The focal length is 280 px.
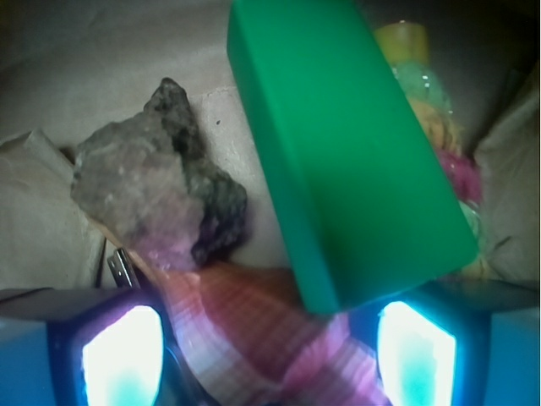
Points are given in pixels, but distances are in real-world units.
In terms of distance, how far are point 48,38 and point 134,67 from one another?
2.6 centimetres

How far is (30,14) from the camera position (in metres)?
0.06

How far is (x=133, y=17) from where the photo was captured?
6.2 centimetres

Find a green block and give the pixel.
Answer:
[347,153]

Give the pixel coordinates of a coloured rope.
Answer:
(439, 135)

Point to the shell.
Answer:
(254, 330)

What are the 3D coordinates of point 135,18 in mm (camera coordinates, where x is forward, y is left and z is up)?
(62, 29, 45)

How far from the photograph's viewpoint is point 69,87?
6.4 cm

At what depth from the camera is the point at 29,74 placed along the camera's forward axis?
0.06 meters

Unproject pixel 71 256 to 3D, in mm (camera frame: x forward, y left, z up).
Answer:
(64, 44, -12)

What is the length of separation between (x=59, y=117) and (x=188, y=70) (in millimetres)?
33

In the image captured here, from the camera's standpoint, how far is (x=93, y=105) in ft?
0.21

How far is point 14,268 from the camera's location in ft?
0.22

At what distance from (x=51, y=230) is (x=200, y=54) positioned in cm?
5.5

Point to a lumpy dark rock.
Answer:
(153,194)

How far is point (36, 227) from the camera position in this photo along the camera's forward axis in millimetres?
66

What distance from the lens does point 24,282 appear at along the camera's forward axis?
6.5cm

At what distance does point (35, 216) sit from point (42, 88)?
0.03 metres
